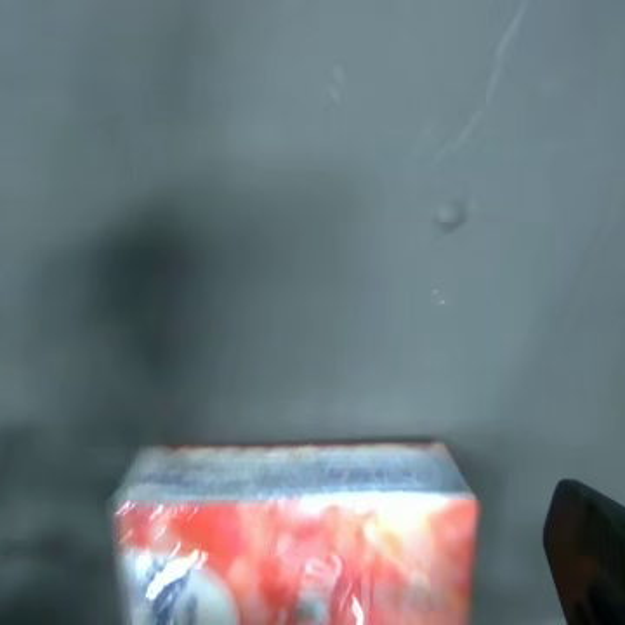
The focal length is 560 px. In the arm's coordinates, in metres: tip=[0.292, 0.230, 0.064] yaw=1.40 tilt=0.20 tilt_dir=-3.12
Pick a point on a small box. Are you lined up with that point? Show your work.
Small box: at (292, 535)
Spot straight below the gripper: (267, 410)
Gap right in the image ~ 0.007 m
Gap up in the image ~ -0.016 m
Image right, in the arm's axes = (cos(yaw), sin(yaw)) = (cos(1.40), sin(1.40)) = (0.170, 0.985)
Image up, in the arm's axes = (-sin(yaw), cos(yaw)) = (-0.985, 0.170)
Move = gap right * image right + gap up * image up = 0.007 * (0.170, 0.985) + (-0.016) * (-0.985, 0.170) = (0.017, 0.004) m
New position = tip + move = (0.292, 0.230) + (0.017, 0.004) = (0.309, 0.234) m
Distance to move = sqrt(0.017**2 + 0.004**2) = 0.017 m
Lined up (within 0.02 m)? 0.017 < 0.02, so yes
